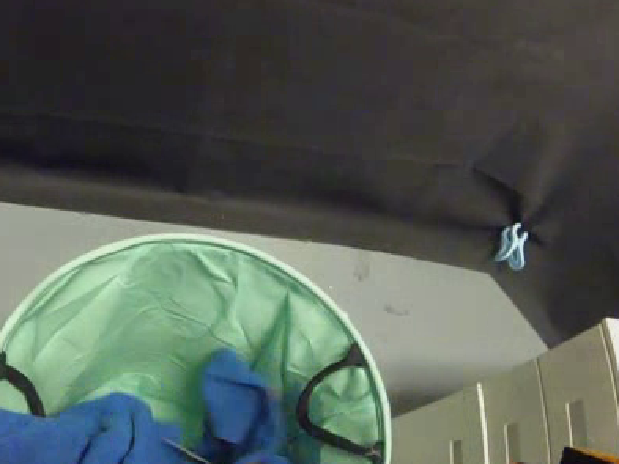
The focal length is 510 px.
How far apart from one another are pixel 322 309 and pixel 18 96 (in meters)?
0.58

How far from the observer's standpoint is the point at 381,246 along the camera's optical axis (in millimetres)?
1237

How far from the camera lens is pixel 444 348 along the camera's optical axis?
121.5cm

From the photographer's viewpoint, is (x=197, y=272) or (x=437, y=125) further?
(x=437, y=125)

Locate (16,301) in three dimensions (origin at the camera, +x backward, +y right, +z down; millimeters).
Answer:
(-777, -517, 133)

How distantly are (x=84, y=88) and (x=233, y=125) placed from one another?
25.6 centimetres

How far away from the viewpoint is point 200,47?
0.68 metres

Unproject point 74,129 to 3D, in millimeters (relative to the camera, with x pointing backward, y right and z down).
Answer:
(-764, -376, -207)

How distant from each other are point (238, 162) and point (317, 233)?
320 mm

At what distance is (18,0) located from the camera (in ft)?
1.72

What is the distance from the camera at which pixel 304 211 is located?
1.07 meters

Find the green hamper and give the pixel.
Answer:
[151, 309]

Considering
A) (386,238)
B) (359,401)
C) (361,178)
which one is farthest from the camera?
(386,238)

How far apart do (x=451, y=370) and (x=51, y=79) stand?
1.11 meters

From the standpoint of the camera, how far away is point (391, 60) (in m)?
0.74

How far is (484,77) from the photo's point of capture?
761 millimetres

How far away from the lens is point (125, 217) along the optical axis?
998mm

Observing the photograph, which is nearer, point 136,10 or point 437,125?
point 136,10
